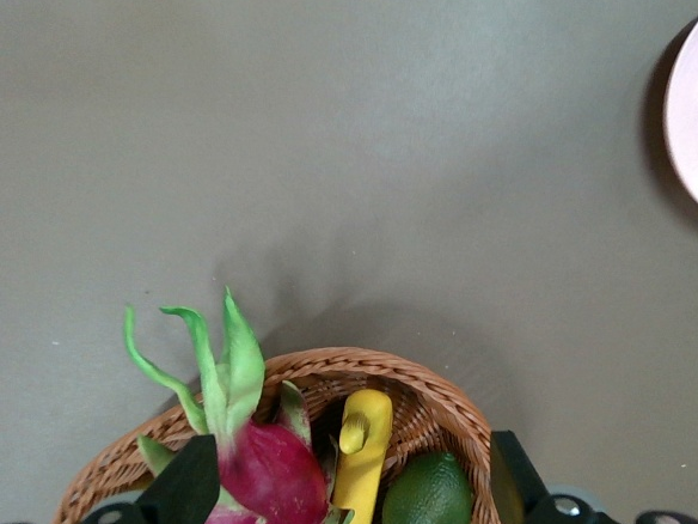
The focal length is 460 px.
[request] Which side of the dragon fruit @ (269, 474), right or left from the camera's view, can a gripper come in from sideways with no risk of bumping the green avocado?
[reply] left
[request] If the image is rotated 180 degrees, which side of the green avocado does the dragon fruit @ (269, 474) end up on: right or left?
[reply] right
